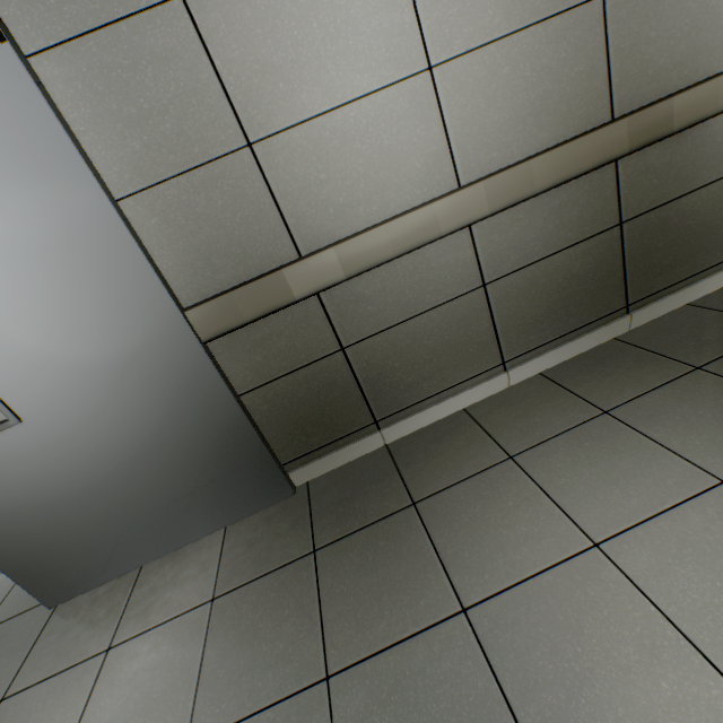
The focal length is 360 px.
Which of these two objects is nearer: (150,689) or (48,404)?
(150,689)

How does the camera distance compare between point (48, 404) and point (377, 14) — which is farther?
point (48, 404)

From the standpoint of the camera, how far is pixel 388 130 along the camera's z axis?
1.55m

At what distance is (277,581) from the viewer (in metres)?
1.58

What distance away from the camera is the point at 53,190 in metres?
1.32

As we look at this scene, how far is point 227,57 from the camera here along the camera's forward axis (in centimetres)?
136

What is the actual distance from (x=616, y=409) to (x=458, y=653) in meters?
1.27

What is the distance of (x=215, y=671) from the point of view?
134cm

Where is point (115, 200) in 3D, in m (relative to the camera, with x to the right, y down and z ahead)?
(-0.97, -0.63, 1.42)

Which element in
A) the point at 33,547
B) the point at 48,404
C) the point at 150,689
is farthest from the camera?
the point at 33,547

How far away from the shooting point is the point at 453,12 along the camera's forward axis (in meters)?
1.45

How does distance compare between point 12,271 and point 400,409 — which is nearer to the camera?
point 12,271

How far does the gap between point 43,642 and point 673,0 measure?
4201 mm

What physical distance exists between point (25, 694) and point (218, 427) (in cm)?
136

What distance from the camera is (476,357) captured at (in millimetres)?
2047

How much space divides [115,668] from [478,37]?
3.03 m

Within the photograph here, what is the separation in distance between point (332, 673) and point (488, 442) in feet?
3.78

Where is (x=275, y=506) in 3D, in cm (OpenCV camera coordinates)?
(-48, 80, 200)

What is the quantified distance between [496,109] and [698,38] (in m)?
1.04

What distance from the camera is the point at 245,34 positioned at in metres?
1.34

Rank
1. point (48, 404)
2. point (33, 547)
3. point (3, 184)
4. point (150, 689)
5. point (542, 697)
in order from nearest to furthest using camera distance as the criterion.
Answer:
1. point (542, 697)
2. point (3, 184)
3. point (150, 689)
4. point (48, 404)
5. point (33, 547)

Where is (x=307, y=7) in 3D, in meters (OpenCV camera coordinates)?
(-0.20, -1.33, 1.35)

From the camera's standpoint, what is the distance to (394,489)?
178 centimetres
